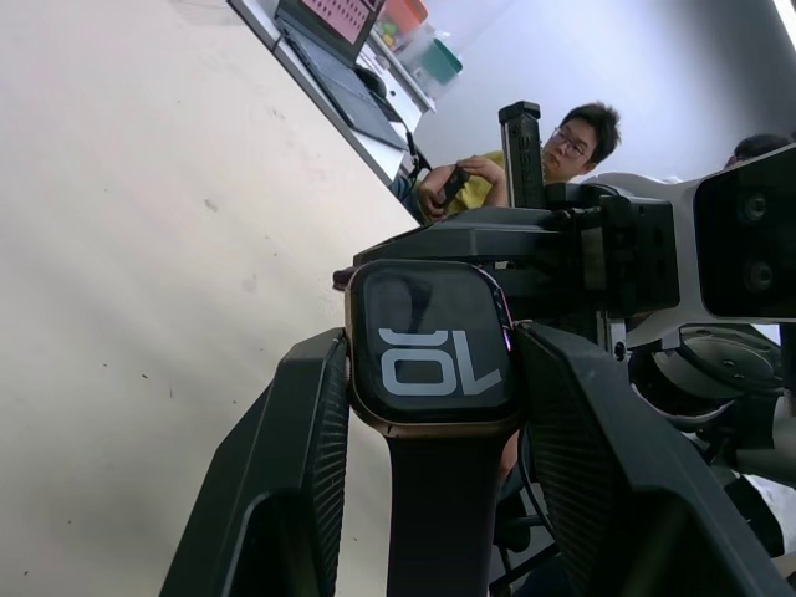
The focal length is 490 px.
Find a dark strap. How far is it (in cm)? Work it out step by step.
Pixel: (443, 478)
Edges: (392, 516), (493, 517)
Size in pixels = sqrt((493 - 392)^2 + (517 - 516)^2) = 101 px
Actual size ≈ 1.9 cm
Depth = focal length * actual size / size in pixels = 490 * 1.9 / 101 = 9.2 cm
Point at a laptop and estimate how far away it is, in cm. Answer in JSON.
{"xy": [327, 31], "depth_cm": 88.7}
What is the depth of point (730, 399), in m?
0.287
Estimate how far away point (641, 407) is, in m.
0.067
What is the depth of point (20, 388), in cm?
14.1
